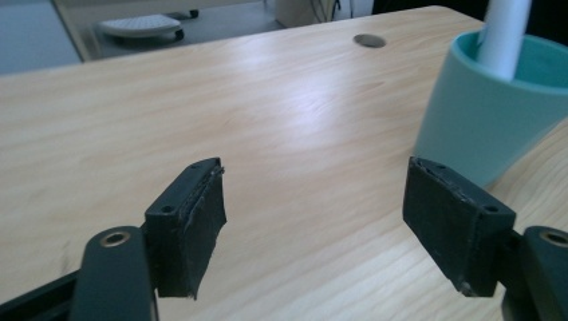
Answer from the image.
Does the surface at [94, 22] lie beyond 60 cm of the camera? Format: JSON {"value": true}
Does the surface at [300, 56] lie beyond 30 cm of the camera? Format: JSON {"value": true}
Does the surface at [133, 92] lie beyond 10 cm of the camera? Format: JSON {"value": true}
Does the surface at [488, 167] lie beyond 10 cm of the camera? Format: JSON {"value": true}
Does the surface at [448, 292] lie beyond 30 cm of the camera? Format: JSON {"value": false}
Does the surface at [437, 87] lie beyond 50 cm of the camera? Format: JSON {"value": false}
